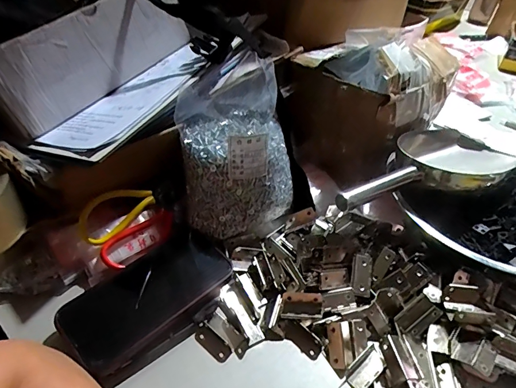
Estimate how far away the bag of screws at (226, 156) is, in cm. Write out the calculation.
Endpoints: (225, 61), (249, 234)
Real span: about 21.1 cm
Span in pixels = sqrt((249 - 225)^2 + (234 - 61)^2) = 175 px
Focal length: about 380 px
Depth = focal length * real span / span in pixels = 380 * 21.1 / 175 = 45.8 cm
